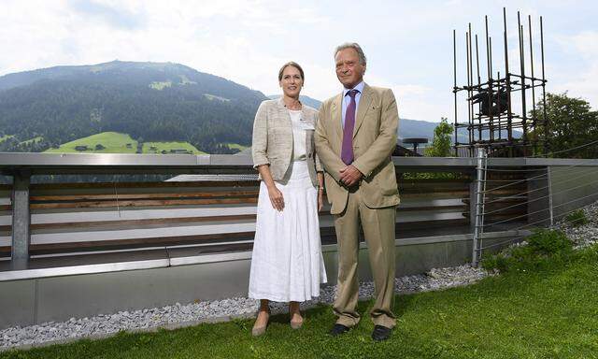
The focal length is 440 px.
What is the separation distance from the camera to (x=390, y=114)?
3.34m

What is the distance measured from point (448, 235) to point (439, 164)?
1016 mm

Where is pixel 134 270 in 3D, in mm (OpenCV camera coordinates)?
(-1642, 907, 4391)

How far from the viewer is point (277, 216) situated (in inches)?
130

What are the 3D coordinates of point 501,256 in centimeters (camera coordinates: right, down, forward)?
(265, 101, 578)

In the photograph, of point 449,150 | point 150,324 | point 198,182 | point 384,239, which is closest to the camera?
point 384,239

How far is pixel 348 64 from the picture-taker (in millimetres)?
3305

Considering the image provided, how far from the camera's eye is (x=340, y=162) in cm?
328

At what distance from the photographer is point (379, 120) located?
11.0 feet

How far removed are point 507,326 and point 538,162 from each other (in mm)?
4172

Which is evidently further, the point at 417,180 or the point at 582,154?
the point at 582,154

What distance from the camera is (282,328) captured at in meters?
3.53

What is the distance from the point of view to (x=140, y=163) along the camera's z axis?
14.0 ft

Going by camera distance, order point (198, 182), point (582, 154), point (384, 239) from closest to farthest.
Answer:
point (384, 239) < point (198, 182) < point (582, 154)

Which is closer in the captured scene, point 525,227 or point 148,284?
point 148,284

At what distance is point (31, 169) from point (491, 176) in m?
6.70

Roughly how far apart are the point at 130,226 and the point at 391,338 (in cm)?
338

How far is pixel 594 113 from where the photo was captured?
19781 mm

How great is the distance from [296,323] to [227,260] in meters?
1.44

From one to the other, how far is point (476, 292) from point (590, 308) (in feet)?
3.27

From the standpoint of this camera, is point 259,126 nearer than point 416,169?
Yes

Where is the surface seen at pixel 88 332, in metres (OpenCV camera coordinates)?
(-1.86, 1.35, 3.89)

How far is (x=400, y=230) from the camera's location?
21.6ft
